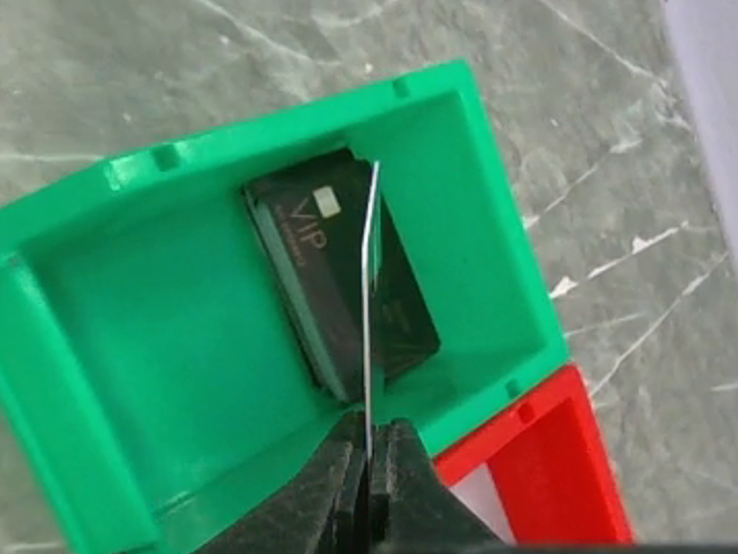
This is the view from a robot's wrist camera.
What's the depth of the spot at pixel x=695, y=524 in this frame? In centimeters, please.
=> About 46.9 cm from the camera.
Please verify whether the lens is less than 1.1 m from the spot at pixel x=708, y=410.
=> Yes.
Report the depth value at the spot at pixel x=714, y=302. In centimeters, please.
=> Maybe 51.1 cm.
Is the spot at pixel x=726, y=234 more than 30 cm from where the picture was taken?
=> Yes.
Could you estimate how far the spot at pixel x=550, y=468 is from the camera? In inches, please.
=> Depth: 12.8 in.
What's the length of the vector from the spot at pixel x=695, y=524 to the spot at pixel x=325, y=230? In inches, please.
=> Just about 12.1 in.
